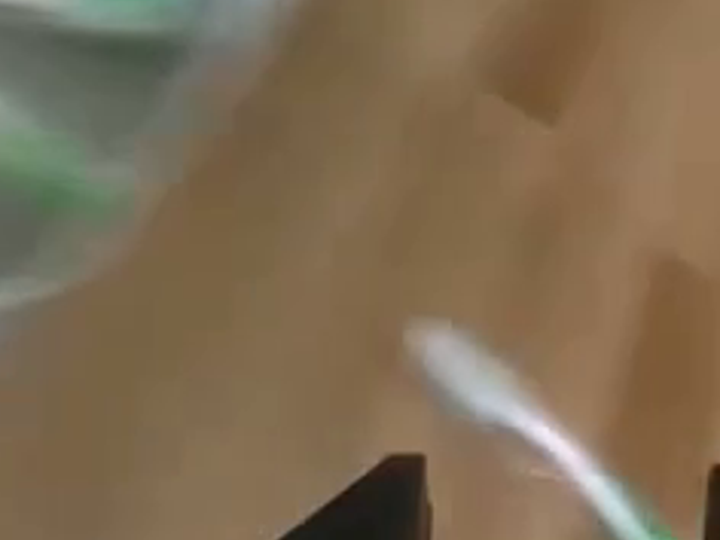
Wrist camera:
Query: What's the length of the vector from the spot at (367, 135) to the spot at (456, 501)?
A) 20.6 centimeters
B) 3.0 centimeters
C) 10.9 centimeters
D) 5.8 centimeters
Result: C
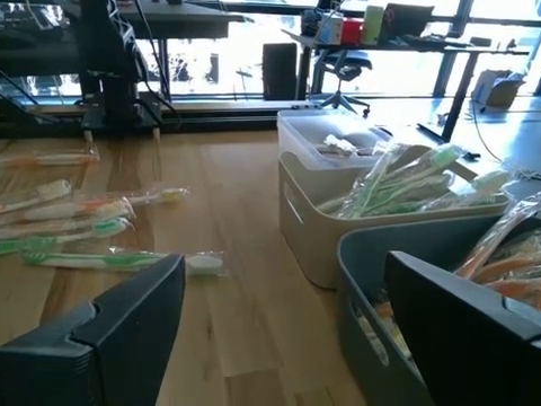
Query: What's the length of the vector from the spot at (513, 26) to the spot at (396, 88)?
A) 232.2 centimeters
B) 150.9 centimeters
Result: B
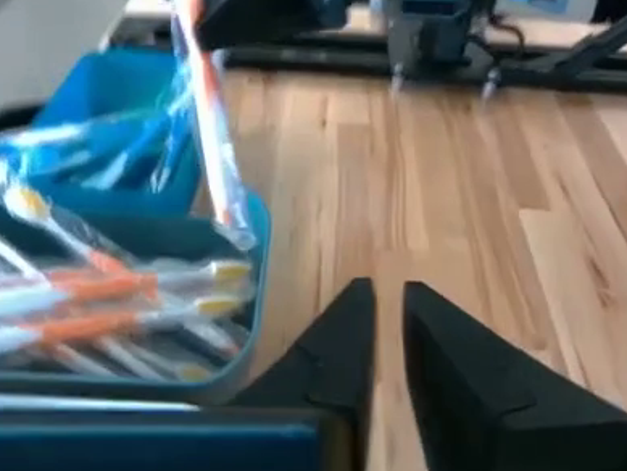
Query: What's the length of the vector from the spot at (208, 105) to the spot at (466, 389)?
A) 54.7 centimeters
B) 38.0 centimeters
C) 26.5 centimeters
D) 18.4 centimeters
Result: D
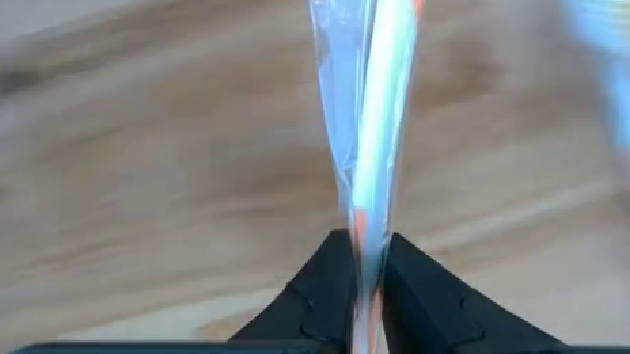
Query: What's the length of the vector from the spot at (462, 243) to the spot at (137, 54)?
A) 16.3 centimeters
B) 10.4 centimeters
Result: B
